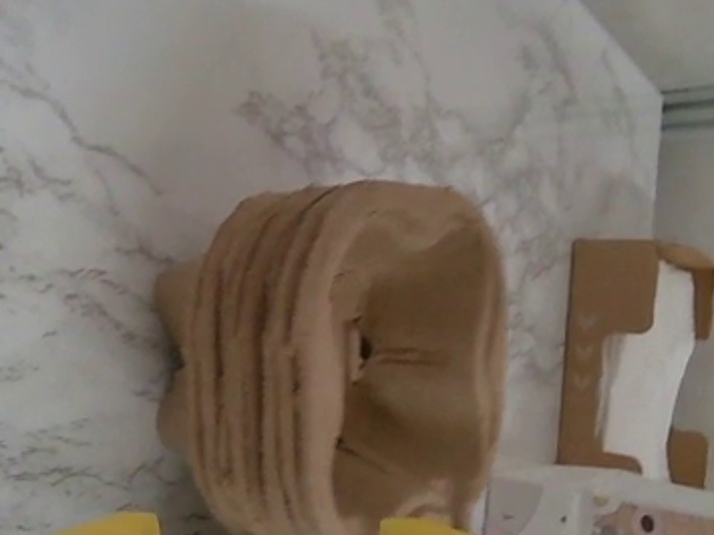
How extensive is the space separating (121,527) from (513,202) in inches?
16.79

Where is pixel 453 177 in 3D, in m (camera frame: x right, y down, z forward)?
(0.049, -0.046, 0.421)

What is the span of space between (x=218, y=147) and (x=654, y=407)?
1.607 feet

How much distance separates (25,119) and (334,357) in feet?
0.35

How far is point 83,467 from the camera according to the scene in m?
0.23

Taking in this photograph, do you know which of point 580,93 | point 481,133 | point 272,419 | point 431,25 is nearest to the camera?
point 272,419

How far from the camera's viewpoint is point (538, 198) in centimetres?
51.9

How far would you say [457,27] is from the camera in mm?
420

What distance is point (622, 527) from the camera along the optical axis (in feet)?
1.39

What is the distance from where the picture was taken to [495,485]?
470mm

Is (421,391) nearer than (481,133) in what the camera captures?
Yes

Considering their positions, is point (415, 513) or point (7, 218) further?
point (415, 513)

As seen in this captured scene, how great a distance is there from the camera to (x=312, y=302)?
7.41 inches

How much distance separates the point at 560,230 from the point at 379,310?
318 millimetres

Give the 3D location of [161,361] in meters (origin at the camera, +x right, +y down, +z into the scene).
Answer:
(-0.064, 0.031, 0.254)

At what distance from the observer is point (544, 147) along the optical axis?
0.53 meters

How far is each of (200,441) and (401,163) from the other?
0.20 metres

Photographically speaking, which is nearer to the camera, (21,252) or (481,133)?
(21,252)

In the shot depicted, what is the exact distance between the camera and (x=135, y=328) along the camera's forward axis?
0.24 meters

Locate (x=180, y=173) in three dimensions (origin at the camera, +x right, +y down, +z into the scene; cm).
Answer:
(-5.9, -3.1, 25.9)

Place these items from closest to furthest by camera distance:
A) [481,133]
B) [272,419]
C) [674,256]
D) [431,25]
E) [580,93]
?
[272,419]
[431,25]
[481,133]
[580,93]
[674,256]

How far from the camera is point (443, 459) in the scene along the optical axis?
26.1 centimetres

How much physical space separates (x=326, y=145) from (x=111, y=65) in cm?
11.2
